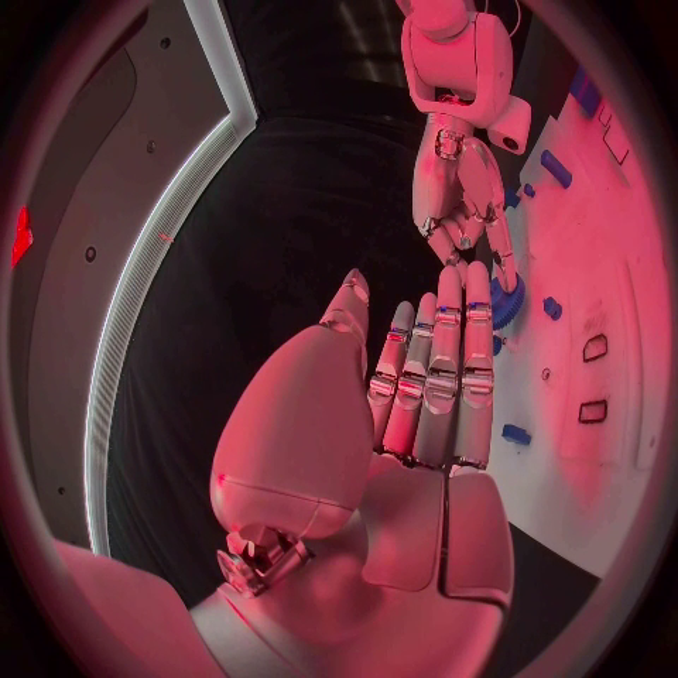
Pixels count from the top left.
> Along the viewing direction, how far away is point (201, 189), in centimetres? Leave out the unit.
85.3
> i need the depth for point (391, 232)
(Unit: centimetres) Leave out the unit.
72.8
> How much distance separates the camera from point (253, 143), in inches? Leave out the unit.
36.0
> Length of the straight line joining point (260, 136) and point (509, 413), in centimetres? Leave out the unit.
155.4
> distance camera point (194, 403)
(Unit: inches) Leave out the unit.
23.0
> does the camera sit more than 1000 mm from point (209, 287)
no
